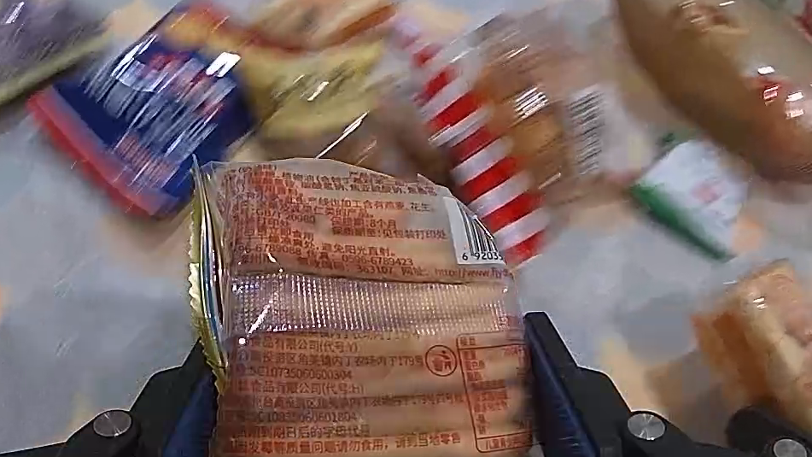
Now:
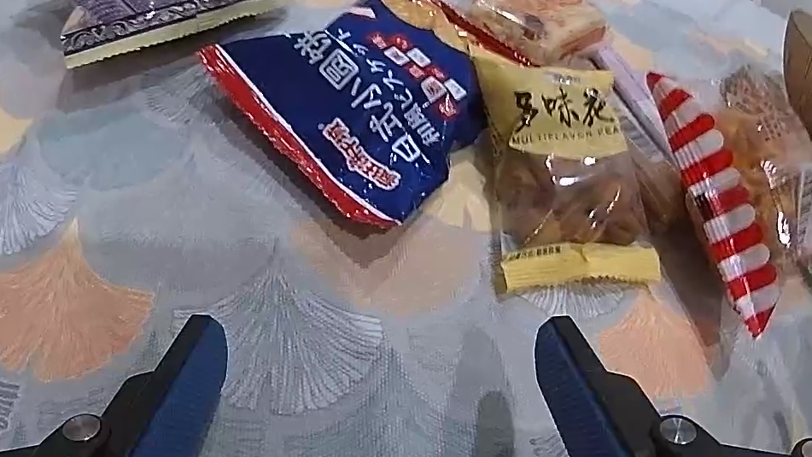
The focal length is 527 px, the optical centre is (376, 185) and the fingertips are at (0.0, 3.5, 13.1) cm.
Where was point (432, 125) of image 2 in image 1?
[199, 126]
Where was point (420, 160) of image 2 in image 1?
[189, 158]
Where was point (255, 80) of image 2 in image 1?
[65, 118]
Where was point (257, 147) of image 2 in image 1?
[76, 167]
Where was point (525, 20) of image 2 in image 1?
[308, 13]
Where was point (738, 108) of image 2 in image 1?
[490, 52]
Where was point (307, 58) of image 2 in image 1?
[98, 94]
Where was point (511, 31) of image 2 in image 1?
[294, 25]
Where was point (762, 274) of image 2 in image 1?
[521, 203]
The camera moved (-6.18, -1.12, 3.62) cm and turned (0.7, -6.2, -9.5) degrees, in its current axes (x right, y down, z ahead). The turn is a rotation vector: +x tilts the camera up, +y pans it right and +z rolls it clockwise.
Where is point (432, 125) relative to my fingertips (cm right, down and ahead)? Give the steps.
Match in image 1: (199, 126)
Lens distortion: small
Without the rotation = (199, 126) rotated by (-0.7, 6.2, 9.5) degrees = (272, 111)
Parallax in x = 272 - 432 = -160 px
Pixels from centre = 272 - 376 = -104 px
Depth = (focal length × move right - pixels from centre × move ahead) / parallax = (527 × (-6.18) - (-104) × 3.62) / (-160) = (-3256.86 - (-376.48)) / (-160) = -2880.38 / (-160) = 18.0 cm
Right of the camera = (x - centre x) × depth / focal length = (432 - 376) × 18.0 / 527 = 1.9 cm
Down from the camera = (y - centre y) × depth / focal length = (125 - 185) × 18.0 / 527 = -2.0 cm
From the fingertips = (right, down, depth) - fingertips = (1.9, -2.0, 18.0) - (0.0, 3.5, 13.1) = (1.9, -5.5, 4.9) cm
Between the fingers? no
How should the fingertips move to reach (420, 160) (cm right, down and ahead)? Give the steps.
Match in image 1: (189, 158)
Lens distortion: small
Without the rotation = (189, 158) rotated by (-0.7, 6.2, 9.5) degrees = (257, 140)
Parallax in x = 257 - 420 = -163 px
Pixels from centre = 257 - 376 = -119 px
Depth = (focal length × move right - pixels from centre × move ahead) / parallax = (527 × (-6.18) - (-119) × 3.62) / (-163) = (-3256.86 - (-430.78)) / (-163) = -2826.08 / (-163) = 17.3 cm
Right of the camera = (x - centre x) × depth / focal length = (420 - 376) × 17.3 / 527 = 1.4 cm
Down from the camera = (y - centre y) × depth / focal length = (160 - 185) × 17.3 / 527 = -0.8 cm
From the fingertips = (right, down, depth) - fingertips = (1.4, -0.8, 17.3) - (0.0, 3.5, 13.1) = (1.4, -4.3, 4.2) cm
Between the fingers? no
